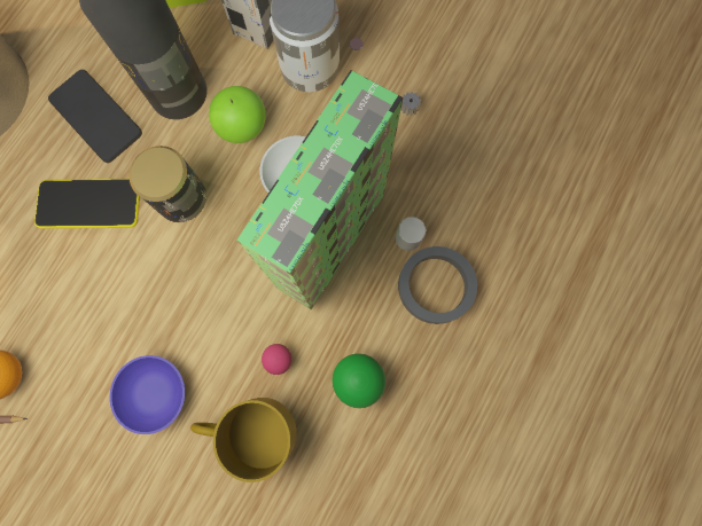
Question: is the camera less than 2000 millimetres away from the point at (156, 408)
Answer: Yes.

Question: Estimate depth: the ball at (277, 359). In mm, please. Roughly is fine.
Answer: 716 millimetres.

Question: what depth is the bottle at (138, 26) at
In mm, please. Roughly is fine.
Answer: 603 millimetres.

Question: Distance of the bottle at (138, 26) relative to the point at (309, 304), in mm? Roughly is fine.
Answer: 377 millimetres.

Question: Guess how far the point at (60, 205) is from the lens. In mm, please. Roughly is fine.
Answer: 785 millimetres.

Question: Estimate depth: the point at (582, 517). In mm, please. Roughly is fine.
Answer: 723 millimetres.

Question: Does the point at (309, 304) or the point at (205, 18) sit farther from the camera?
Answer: The point at (205, 18).

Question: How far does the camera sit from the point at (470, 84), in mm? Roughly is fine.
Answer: 832 millimetres.

